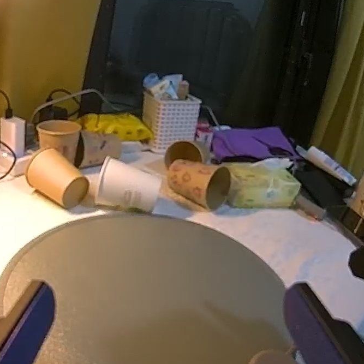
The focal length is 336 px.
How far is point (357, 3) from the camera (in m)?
0.902
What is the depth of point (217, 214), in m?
0.511
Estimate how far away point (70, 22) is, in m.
0.525
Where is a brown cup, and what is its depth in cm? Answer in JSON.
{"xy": [56, 176], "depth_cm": 44.3}
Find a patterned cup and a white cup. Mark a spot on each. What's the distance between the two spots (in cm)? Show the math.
Patterned cup: pixel (200, 185), depth ≈ 48.9 cm
White cup: pixel (128, 185), depth ≈ 45.3 cm
Offset across the image ≈ 10.1 cm
Depth offset = 48.9 - 45.3 = 3.6 cm
Straight-line distance = √(offset across the image² + depth offset²) = √(10.1² + 3.6²) = 10.7 cm
